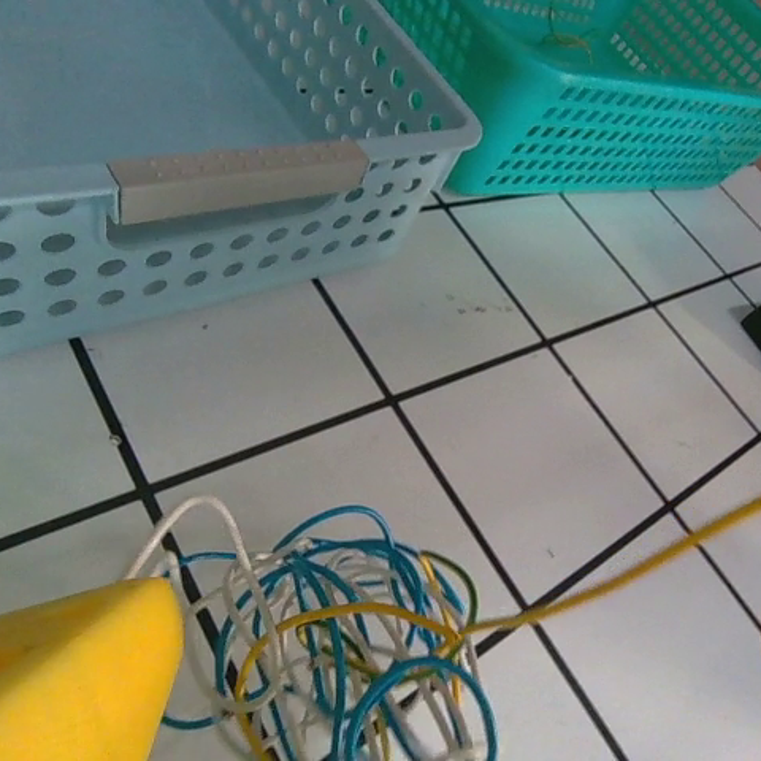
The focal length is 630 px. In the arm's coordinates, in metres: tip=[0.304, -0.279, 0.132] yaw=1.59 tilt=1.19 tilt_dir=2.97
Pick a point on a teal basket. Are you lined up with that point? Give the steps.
Teal basket: pixel (522, 59)
Going straight down, the gripper lands at: (290, 743)
Offset right in the picture ≈ 0.030 m
Offset up in the picture ≈ 0.233 m
Picture right, in the arm's axes = (cos(yaw), sin(yaw)) = (cos(1.59), sin(1.59)) = (-0.019, 1.000)
Picture up, in the arm's axes = (-sin(yaw), cos(yaw)) = (-1.000, -0.019)
Move = offset right · picture right + offset up · picture up = 0.030 · (-0.019, 1.000) + 0.233 · (-1.000, -0.019) = (-0.234, 0.026) m
Target = tip + move = (0.304, -0.279) + (-0.234, 0.026) = (0.070, -0.253) m
Distance to move = √((-0.234)² + 0.026²) = 0.235 m
Lined up (within 0.02 m)? 0.235 ≥ 0.02, so no
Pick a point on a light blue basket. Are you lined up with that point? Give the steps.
Light blue basket: pixel (244, 167)
Going straight down, the gripper lands at: (290, 743)
Offset right in the picture ≈ -0.056 m
Offset up in the picture ≈ 0.130 m
Picture right, in the arm's axes = (cos(yaw), sin(yaw)) = (cos(1.59), sin(1.59)) = (-0.019, 1.000)
Picture up, in the arm's axes = (-sin(yaw), cos(yaw)) = (-1.000, -0.019)
Move = offset right · picture right + offset up · picture up = -0.056 · (-0.019, 1.000) + 0.130 · (-1.000, -0.019) = (-0.129, -0.058) m
Target = tip + move = (0.304, -0.279) + (-0.129, -0.058) = (0.175, -0.337) m
Distance to move = √((-0.129)² + (-0.058)²) = 0.141 m
Lined up (within 0.02 m)? 0.141 ≥ 0.02, so no
